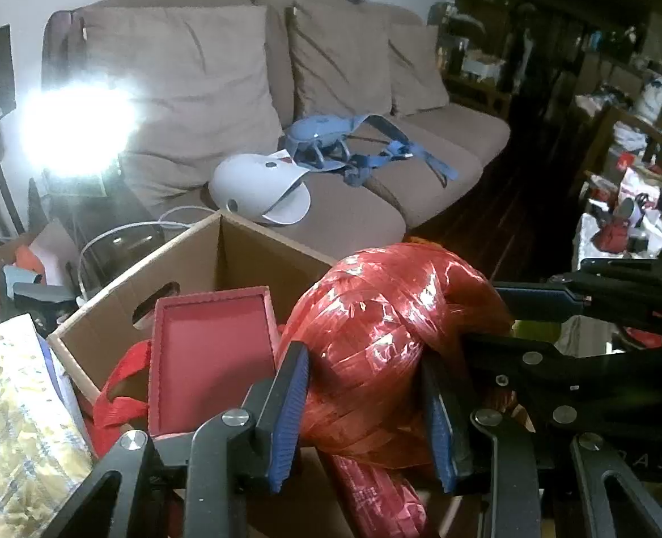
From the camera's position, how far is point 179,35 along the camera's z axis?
66.0cm

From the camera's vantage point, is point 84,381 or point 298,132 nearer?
point 84,381

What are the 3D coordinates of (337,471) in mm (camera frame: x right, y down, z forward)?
(2, 175, 266)

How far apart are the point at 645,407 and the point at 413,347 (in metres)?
0.07

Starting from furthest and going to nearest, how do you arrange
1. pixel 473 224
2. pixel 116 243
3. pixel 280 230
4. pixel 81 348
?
1. pixel 473 224
2. pixel 280 230
3. pixel 116 243
4. pixel 81 348

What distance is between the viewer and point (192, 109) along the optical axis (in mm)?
720

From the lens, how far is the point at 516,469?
0.06 metres

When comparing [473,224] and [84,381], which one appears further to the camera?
[473,224]

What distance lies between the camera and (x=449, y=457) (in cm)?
6.7

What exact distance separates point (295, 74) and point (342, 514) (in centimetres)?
116.6

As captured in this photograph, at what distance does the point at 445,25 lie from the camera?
77.82 inches

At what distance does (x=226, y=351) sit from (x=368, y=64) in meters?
1.29

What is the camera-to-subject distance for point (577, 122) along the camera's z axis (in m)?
1.51

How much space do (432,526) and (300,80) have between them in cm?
117.9

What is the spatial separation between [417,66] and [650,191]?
1171 mm

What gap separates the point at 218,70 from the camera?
2.489 ft

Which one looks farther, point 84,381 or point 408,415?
point 84,381

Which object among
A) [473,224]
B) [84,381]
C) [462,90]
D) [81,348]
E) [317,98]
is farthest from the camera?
[462,90]

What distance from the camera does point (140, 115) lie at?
0.63 metres

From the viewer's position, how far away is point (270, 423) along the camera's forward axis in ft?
0.26

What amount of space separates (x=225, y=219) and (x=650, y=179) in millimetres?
1443

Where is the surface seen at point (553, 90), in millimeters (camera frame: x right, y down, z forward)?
(2436, -2001, 2933)

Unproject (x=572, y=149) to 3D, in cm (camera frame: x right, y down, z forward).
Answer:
(131.2, -65.8, 149.7)
